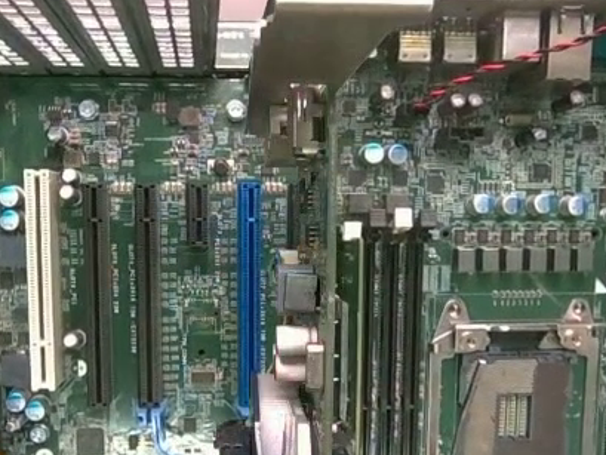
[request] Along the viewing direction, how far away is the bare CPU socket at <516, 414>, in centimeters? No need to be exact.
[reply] The depth is 26 centimeters.
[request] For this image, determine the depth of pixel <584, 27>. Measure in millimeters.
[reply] It's roughly 229 millimeters from the lens.
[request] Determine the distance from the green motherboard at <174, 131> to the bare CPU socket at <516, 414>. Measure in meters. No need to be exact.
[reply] Close to 0.19 meters.
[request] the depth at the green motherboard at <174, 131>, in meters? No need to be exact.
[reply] The depth is 0.24 meters.
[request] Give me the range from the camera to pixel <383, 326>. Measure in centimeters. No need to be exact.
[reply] The depth is 25 centimeters.
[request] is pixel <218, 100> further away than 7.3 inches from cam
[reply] yep
